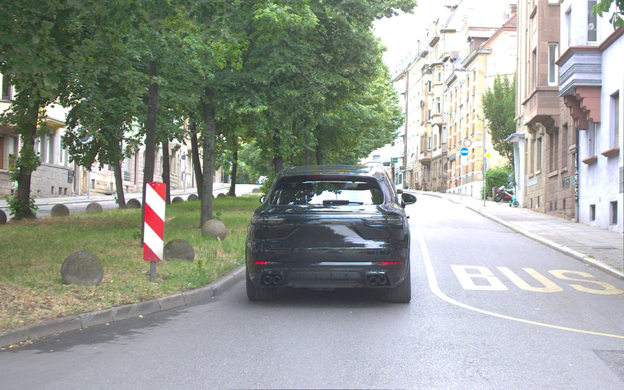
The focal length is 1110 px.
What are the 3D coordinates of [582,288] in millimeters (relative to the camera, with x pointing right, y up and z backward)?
(3873, -1374, -15835)

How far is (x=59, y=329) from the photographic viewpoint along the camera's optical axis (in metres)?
10.6

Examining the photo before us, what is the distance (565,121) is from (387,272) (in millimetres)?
32225

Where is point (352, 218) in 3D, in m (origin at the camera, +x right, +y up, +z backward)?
(0.47, -0.30, -12.18)

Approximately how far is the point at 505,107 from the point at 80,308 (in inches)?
2746

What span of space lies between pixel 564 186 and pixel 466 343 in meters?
34.3

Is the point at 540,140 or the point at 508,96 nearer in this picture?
the point at 540,140

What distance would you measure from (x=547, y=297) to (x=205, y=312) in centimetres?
462

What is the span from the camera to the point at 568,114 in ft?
140

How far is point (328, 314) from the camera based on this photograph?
1251 cm

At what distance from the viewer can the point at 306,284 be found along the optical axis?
1216 centimetres

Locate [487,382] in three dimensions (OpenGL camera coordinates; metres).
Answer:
(1.36, -1.47, -8.57)

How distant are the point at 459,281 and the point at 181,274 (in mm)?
4164

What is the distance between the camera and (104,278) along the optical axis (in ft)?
41.7

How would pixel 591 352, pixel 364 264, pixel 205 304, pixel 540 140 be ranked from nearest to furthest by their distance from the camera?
pixel 591 352 → pixel 364 264 → pixel 205 304 → pixel 540 140

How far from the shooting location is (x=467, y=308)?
13136mm

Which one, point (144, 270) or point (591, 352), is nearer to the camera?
point (591, 352)

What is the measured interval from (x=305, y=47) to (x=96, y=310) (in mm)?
14379

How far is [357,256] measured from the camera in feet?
39.9

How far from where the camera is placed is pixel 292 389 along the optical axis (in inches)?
317

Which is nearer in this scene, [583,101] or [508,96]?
[583,101]

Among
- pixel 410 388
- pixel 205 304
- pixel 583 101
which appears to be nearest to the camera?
pixel 410 388

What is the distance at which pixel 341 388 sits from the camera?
816 centimetres
